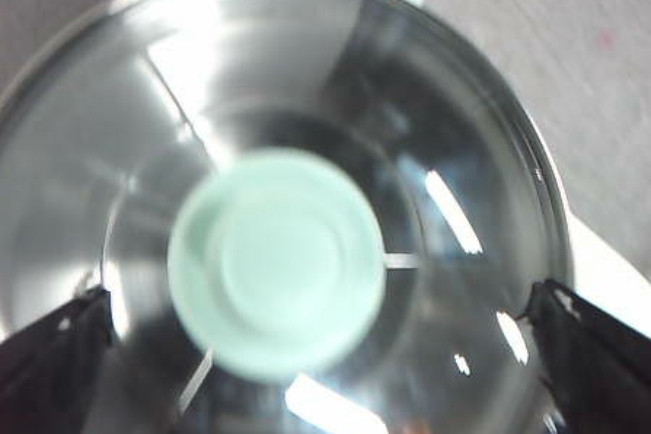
A grasp on the knob requires a jaw opening of about 1.9 inches.
